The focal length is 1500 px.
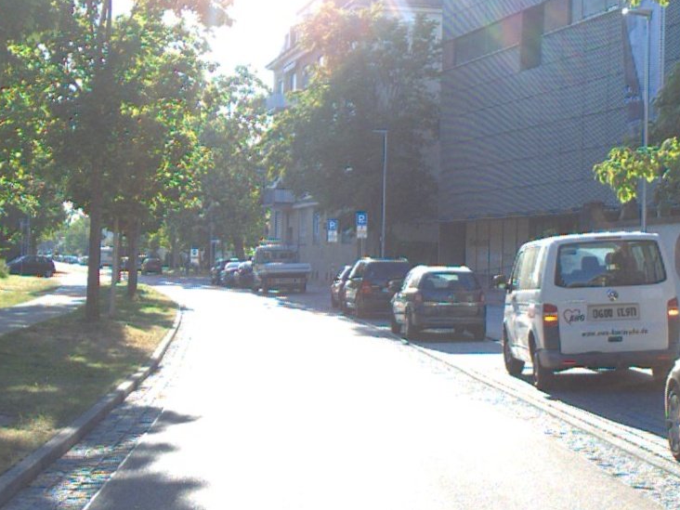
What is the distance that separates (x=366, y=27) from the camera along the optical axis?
70.8 meters

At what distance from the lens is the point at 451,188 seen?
68.2m

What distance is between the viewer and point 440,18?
77.7m

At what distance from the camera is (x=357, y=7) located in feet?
252

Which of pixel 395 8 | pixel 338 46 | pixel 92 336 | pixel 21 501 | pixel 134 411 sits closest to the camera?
pixel 21 501

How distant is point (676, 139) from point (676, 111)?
4.46 meters

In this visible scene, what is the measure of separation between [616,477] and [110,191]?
65.4 feet

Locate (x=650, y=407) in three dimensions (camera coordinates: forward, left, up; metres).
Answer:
(16.65, -3.45, -1.61)

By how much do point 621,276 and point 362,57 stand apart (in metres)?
50.1

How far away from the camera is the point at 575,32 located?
55160 millimetres

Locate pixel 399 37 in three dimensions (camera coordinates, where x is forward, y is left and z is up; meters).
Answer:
(69.62, -2.77, 9.62)

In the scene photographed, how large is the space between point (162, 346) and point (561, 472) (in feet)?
49.6

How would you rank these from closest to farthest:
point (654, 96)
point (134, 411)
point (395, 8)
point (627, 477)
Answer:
point (627, 477) < point (134, 411) < point (654, 96) < point (395, 8)

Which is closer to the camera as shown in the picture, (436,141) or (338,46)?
(338,46)

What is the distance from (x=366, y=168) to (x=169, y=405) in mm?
55991

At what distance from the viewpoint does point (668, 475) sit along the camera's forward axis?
1143 cm

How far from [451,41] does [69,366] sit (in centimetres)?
5050

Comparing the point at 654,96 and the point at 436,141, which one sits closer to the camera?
the point at 654,96

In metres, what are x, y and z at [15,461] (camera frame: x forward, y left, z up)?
(10.69, 2.32, -1.40)

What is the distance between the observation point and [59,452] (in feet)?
37.5

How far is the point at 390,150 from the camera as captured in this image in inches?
2718

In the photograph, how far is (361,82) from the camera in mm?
71275
